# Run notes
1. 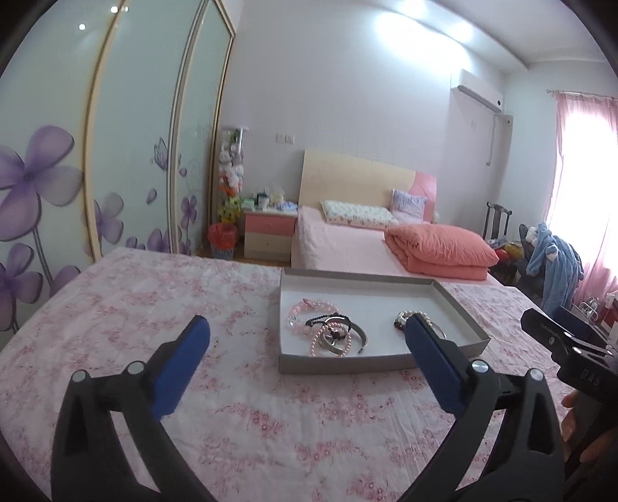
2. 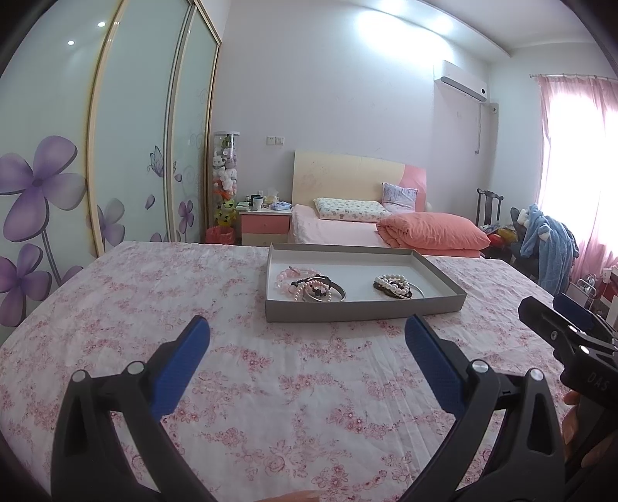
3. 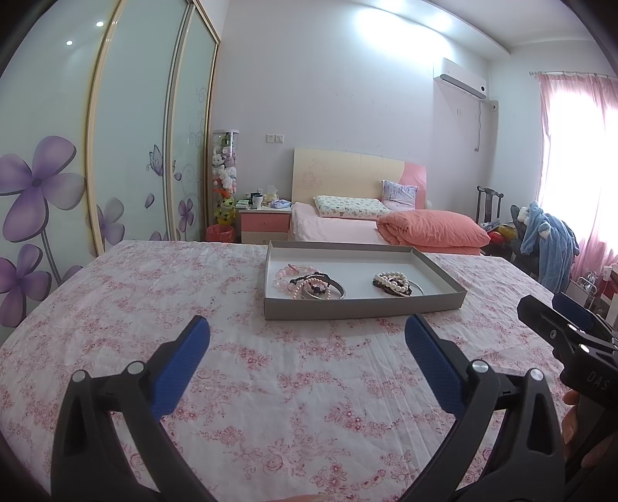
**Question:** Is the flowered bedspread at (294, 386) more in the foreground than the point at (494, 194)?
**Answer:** Yes

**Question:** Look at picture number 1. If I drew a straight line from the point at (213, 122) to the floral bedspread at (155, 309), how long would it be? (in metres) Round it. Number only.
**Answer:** 2.1

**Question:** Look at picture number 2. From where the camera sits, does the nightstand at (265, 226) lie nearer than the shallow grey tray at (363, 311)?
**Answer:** No

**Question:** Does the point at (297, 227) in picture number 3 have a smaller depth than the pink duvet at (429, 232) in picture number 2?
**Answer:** No

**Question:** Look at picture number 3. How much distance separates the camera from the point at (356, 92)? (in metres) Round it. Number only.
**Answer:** 2.0

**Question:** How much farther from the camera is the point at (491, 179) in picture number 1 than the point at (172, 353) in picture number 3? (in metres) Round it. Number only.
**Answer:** 2.3

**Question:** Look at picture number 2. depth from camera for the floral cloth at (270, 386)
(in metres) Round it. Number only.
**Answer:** 0.2

